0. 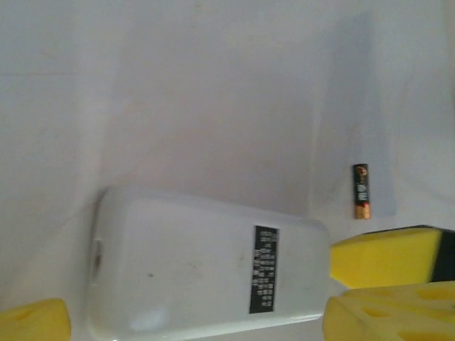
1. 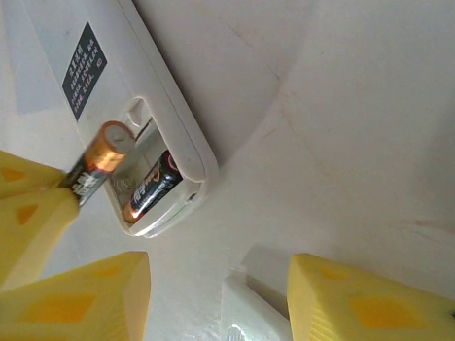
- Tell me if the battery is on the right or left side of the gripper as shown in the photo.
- left
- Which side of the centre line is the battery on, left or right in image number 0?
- right
